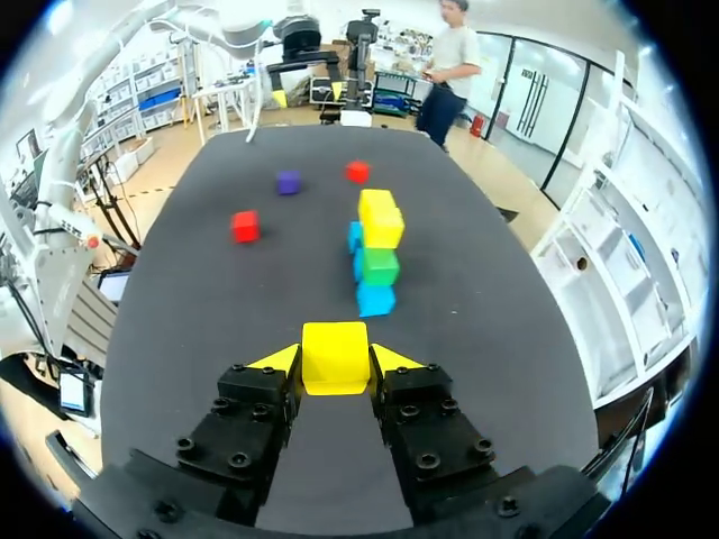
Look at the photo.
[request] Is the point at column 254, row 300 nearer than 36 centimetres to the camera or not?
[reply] yes
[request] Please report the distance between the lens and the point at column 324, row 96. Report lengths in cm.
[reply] 293.9 centimetres
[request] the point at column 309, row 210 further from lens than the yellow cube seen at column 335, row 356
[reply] yes
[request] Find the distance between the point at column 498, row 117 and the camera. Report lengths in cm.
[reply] 307.8 centimetres
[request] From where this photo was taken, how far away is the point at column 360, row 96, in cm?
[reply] 210.4 centimetres
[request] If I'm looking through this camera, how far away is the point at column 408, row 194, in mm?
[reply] 413 millimetres
